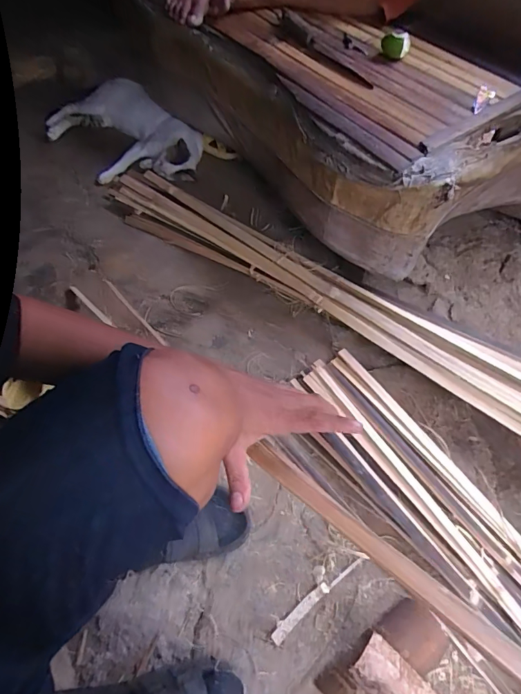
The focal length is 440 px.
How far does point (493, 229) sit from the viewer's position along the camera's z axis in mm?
1161

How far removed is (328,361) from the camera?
874 mm

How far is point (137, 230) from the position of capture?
1030 mm

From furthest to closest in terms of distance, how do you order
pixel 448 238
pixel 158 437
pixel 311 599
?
pixel 448 238 → pixel 311 599 → pixel 158 437

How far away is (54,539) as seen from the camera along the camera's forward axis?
0.315 meters

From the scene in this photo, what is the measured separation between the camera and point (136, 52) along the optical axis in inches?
44.47

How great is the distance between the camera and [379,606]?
2.195ft

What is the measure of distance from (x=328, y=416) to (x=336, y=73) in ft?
2.495

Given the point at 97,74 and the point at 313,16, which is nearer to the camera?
the point at 313,16

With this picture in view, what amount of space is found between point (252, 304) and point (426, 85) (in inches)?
21.75

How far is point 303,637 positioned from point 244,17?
119.4 cm

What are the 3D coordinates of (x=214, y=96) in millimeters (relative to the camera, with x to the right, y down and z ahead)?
(-106, -579, 1019)

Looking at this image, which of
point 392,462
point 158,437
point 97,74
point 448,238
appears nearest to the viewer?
point 158,437

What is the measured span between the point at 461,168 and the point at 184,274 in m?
0.574

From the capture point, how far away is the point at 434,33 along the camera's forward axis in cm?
103.7

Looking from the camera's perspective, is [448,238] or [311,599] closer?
[311,599]

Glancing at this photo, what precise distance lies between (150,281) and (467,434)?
714mm

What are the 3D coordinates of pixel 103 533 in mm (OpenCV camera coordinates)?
(-110, 131, 309)

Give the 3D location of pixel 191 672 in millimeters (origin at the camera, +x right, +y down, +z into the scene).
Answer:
(-90, 429, 581)

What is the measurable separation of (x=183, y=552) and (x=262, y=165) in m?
0.826

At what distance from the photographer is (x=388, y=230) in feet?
2.651

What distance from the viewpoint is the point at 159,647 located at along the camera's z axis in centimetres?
63.5
